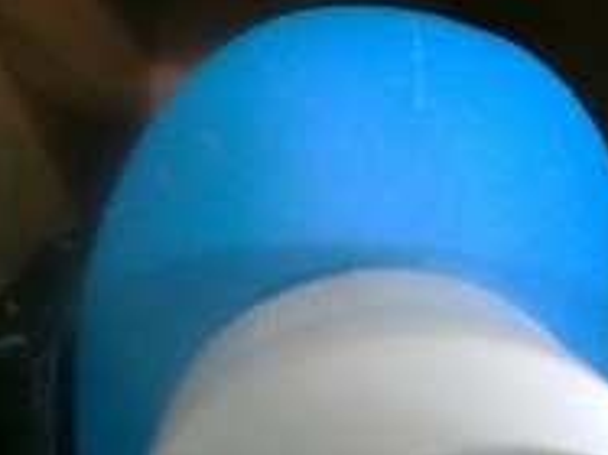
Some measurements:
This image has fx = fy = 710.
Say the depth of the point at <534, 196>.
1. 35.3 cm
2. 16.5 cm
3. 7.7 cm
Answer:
3
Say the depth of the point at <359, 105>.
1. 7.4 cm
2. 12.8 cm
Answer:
1
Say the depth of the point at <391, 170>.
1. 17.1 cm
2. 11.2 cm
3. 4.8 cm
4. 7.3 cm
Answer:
4
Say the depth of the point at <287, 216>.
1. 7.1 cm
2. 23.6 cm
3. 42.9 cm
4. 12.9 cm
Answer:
1
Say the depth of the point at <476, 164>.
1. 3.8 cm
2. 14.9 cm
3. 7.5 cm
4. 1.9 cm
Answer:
3
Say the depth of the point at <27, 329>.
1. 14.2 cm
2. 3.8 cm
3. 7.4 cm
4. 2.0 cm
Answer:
3
